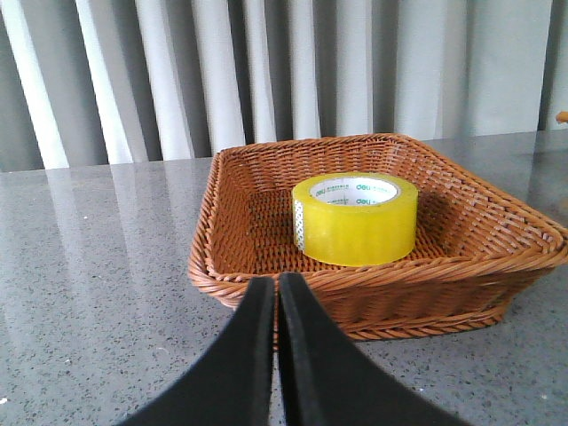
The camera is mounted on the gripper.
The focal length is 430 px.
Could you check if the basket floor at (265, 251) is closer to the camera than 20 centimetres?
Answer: No.
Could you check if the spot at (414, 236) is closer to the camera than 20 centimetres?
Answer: No.
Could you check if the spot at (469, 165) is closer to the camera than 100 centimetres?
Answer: Yes.
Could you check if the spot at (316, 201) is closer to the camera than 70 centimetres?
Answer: Yes.
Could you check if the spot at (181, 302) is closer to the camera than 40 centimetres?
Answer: Yes.
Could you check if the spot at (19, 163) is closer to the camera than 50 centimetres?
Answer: No.
